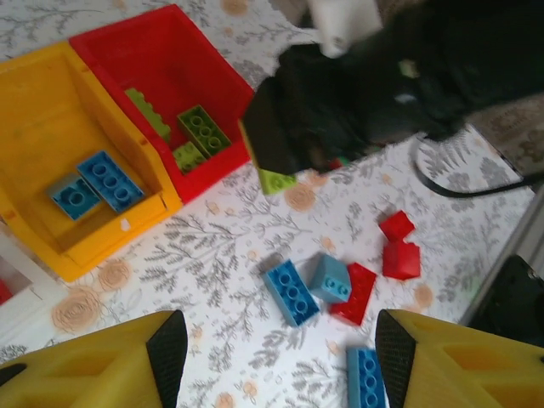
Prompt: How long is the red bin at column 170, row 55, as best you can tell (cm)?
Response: Probably 18.2 centimeters.

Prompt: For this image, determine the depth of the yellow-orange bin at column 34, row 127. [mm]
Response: About 337 millimeters from the camera.

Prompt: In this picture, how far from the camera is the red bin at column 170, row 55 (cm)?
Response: The red bin at column 170, row 55 sits about 38.6 centimeters away.

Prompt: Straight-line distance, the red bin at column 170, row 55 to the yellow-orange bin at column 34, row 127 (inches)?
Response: Straight line: 6.5 inches.

